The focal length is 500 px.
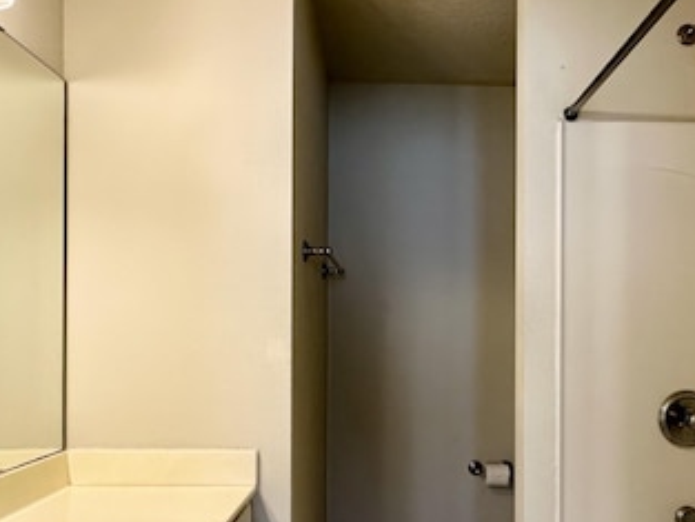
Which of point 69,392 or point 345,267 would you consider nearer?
point 69,392

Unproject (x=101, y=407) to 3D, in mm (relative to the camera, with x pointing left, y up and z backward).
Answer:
(694, -444, -1531)

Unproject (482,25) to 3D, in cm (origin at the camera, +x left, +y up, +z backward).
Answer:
(-57, 91, -211)

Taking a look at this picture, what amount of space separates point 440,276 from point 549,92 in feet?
3.66

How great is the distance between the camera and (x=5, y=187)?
4.77ft

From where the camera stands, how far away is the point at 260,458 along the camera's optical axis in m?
1.45

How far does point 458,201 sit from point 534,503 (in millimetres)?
1556

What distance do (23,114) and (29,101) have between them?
5 cm

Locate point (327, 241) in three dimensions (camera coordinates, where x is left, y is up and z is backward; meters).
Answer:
(0.07, 0.07, -2.53)

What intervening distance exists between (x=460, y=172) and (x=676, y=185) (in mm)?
1189

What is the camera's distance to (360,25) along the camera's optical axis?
2209 mm

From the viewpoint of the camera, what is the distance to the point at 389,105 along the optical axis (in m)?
2.65

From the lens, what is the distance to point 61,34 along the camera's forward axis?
1.72m

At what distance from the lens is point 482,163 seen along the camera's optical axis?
2562 millimetres

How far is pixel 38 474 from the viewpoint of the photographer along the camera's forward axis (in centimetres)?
140

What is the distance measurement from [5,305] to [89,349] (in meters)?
0.24

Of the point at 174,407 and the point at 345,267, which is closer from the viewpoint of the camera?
the point at 174,407

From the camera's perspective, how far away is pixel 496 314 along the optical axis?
2.45 metres

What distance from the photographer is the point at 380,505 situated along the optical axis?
7.72 feet

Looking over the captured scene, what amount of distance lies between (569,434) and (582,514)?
25 cm

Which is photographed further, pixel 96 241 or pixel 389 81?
pixel 389 81
